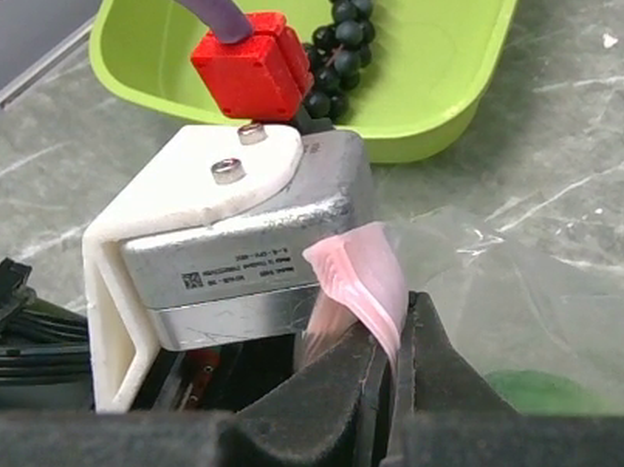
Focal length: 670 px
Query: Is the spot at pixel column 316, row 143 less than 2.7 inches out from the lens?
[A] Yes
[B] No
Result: B
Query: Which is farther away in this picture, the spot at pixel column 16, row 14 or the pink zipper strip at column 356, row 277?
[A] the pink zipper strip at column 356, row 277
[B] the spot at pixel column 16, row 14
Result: B
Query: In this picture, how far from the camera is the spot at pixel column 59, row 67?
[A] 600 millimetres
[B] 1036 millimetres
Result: A
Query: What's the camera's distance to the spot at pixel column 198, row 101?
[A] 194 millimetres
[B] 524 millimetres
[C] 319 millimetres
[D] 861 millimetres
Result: B
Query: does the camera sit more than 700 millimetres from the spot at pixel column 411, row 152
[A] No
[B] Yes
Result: A
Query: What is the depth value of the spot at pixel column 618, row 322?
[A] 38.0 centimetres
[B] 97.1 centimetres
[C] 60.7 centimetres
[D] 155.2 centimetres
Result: A
